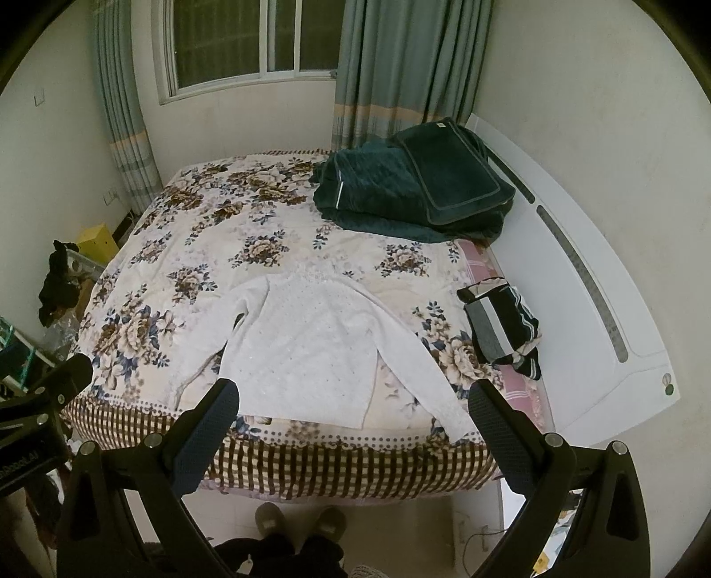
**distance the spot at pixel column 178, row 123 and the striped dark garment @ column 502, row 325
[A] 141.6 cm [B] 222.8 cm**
[B]

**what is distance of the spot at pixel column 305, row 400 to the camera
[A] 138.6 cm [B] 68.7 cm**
[B]

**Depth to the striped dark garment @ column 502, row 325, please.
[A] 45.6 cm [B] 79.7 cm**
[B]

